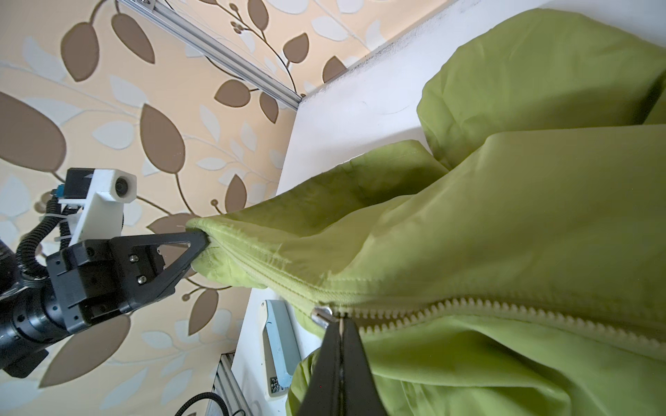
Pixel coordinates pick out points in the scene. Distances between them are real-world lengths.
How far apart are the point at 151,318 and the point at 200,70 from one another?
58.4 centimetres

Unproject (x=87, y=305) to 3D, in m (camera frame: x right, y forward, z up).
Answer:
(-0.214, 0.196, -0.081)

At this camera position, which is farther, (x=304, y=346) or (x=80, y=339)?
(x=80, y=339)

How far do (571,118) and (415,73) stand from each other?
0.747 feet

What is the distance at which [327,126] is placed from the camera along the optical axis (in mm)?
539

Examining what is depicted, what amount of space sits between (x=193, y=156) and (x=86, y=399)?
0.526 meters

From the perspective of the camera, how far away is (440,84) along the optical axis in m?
0.260

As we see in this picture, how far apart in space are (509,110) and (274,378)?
0.487m

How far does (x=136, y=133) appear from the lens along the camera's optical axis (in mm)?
525

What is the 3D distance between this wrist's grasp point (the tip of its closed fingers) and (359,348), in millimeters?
20

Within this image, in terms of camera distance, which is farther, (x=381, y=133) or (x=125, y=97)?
(x=125, y=97)

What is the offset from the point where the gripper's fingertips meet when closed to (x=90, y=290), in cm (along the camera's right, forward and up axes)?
(-21.0, 10.1, -1.9)

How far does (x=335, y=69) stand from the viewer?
0.591 meters

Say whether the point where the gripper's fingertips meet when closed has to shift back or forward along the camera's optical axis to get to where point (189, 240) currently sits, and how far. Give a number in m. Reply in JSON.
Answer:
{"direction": "forward", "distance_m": 0.148}

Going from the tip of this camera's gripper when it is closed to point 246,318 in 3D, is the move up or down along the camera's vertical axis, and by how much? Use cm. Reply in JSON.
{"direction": "down", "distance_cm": 22.7}

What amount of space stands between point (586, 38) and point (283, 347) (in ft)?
1.672

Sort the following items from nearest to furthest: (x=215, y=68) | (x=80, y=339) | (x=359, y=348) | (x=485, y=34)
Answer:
1. (x=359, y=348)
2. (x=485, y=34)
3. (x=80, y=339)
4. (x=215, y=68)

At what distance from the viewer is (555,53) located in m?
0.207

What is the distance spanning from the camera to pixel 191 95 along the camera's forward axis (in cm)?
59.3

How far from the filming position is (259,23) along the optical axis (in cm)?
51.3

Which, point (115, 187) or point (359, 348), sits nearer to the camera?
point (359, 348)

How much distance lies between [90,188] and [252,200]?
18.05 inches

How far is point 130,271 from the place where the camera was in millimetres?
221

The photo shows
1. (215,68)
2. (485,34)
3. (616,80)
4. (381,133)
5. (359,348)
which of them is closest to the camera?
(359,348)

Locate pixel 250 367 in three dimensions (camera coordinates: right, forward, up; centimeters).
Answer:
(-20.1, 51.6, -34.3)

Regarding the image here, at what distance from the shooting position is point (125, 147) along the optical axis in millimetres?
513

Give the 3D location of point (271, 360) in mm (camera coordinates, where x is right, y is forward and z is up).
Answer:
(-121, 405, -258)
